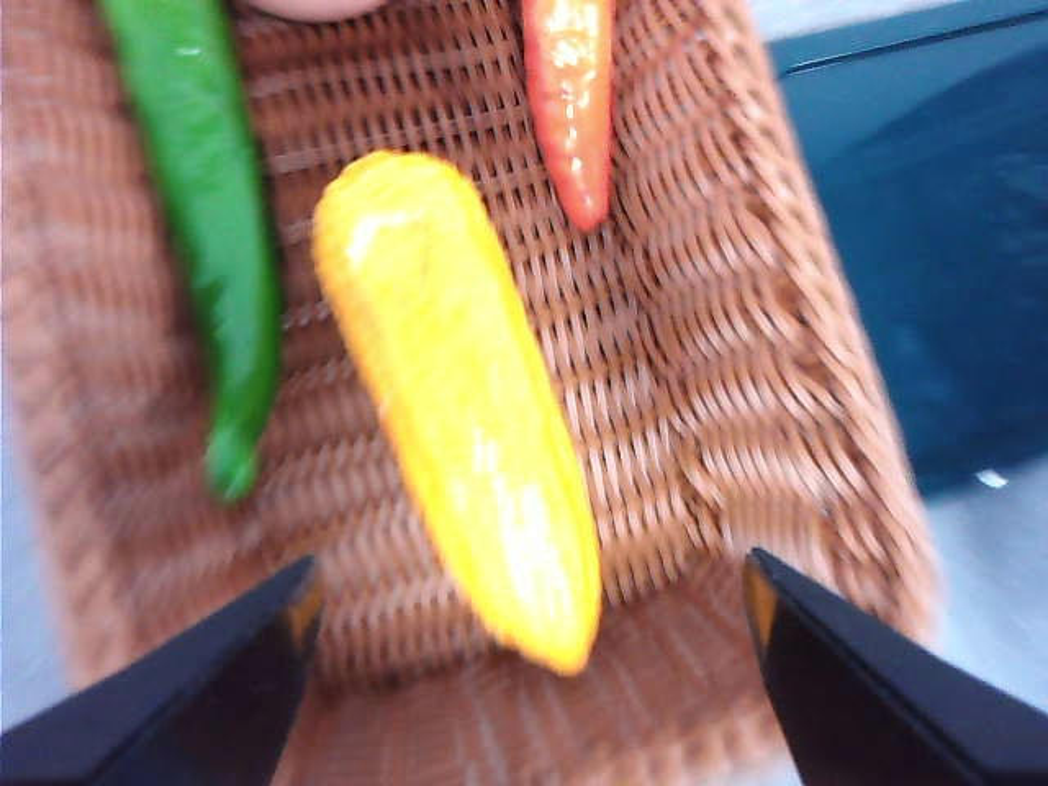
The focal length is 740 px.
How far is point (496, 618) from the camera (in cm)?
18.8
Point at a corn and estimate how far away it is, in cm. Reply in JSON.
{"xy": [460, 411], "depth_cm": 18.9}
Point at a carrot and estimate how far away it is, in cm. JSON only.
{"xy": [569, 99], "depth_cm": 22.5}
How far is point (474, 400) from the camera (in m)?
0.189
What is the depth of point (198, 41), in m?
0.207
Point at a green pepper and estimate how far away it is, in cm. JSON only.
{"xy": [205, 230], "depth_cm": 20.6}
